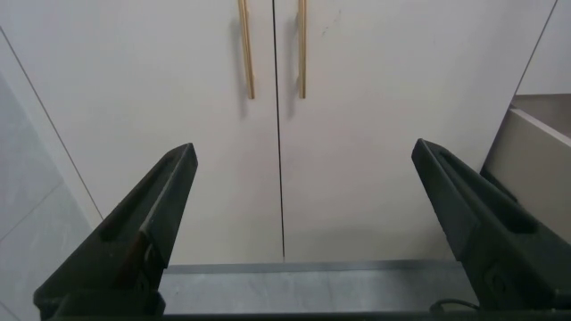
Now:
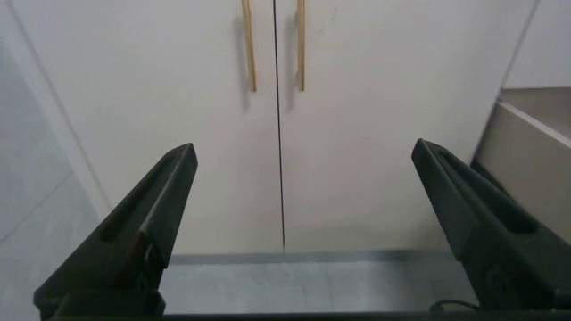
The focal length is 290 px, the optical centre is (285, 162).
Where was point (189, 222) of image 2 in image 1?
[185, 232]
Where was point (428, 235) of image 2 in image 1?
[434, 244]
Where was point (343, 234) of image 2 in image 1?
[346, 244]
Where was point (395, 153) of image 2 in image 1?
[401, 162]
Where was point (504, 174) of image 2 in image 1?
[517, 184]
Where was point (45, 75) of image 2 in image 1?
[31, 80]
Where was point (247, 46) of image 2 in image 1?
[245, 50]
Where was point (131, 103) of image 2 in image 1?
[123, 110]
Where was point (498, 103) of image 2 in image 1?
[510, 110]
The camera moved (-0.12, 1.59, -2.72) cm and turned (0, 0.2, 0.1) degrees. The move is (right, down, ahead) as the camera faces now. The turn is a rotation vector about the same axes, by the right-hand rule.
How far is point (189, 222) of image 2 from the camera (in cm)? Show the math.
Match in image 1: (185, 232)
Lens distortion: small
With the camera's turn undone = (185, 232) rotated by (0, -0.2, -0.1) degrees = (184, 232)
Parallax in y = 232 − 222 = 10 px
Pixels from centre = 232 − 162 = 70 px
Depth = (focal length × move down − pixels from centre × move ahead) ÷ parallax = (290 × 1.59 − 70 × (-2.72)) ÷ 10 = (461.1 − (-190.4)) ÷ 10 = 651.5 ÷ 10 = 65.2 cm
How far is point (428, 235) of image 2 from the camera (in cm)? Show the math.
Match in image 1: (434, 244)
Lens distortion: small
With the camera's turn undone = (434, 244) rotated by (0, -0.2, -0.1) degrees = (433, 244)
Parallax in y = 244 − 235 = 9 px, too small to triangulate
Depth by eye ≈ 71.8 cm
